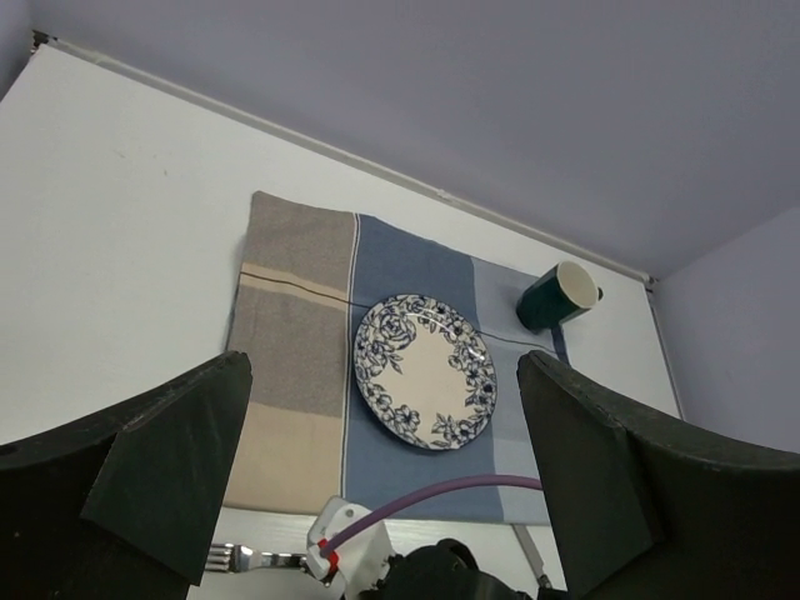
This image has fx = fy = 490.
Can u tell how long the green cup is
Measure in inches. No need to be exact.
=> 5in
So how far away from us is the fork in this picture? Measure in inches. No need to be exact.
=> 18in
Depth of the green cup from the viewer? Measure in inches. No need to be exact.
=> 28in
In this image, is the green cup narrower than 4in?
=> yep
